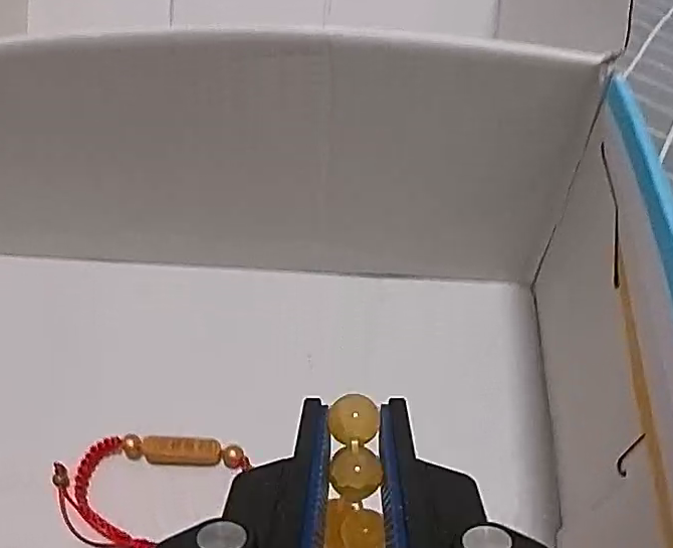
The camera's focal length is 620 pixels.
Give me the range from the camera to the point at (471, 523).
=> 8.1 centimeters
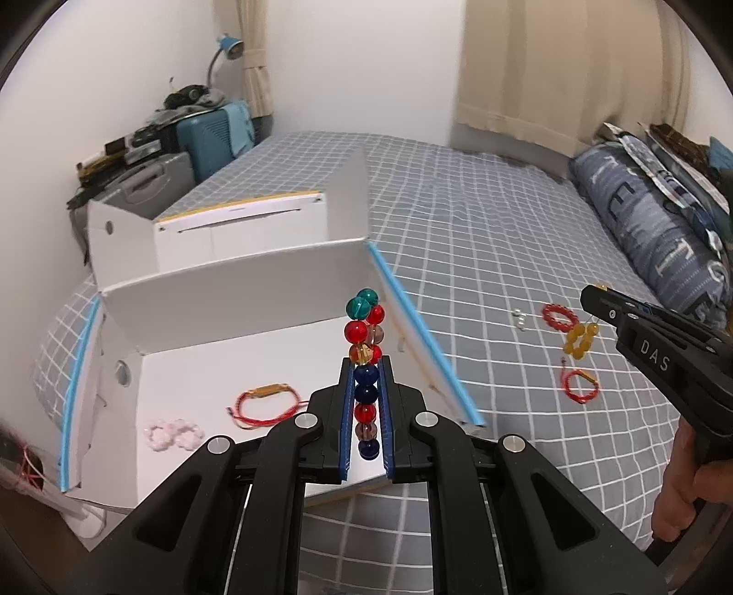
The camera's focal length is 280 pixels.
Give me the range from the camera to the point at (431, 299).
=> 42.3 centimeters
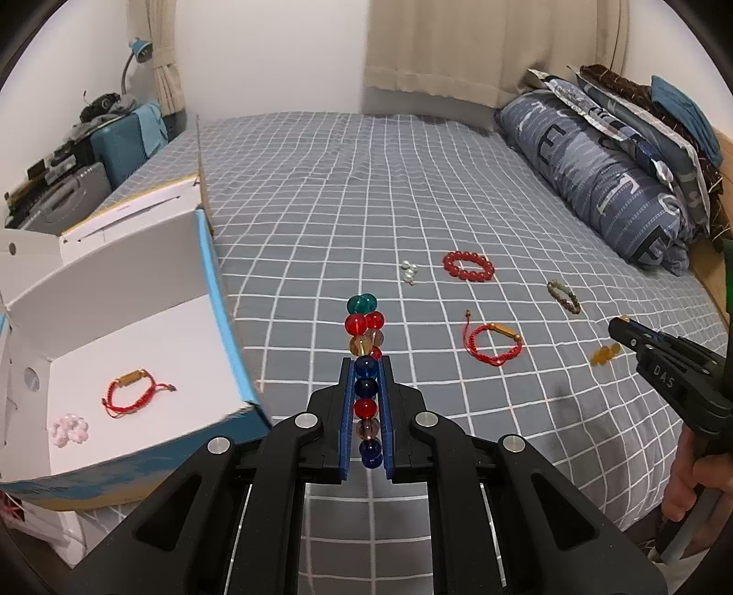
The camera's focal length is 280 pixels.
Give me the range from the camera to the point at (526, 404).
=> 24.3 centimeters
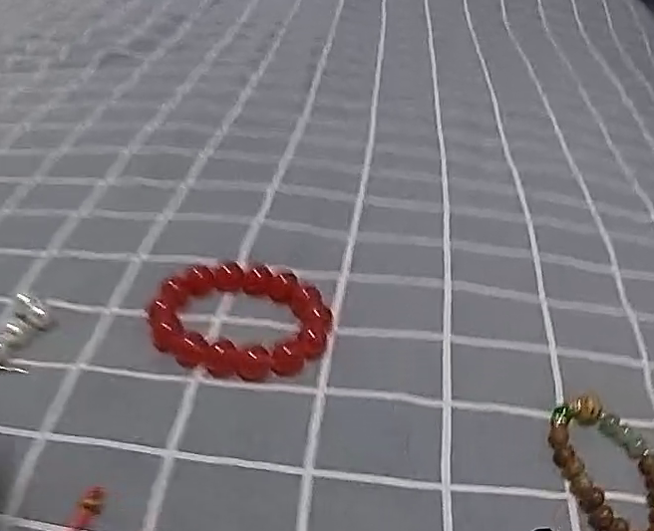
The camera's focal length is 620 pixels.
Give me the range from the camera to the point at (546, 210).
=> 36.0 centimeters
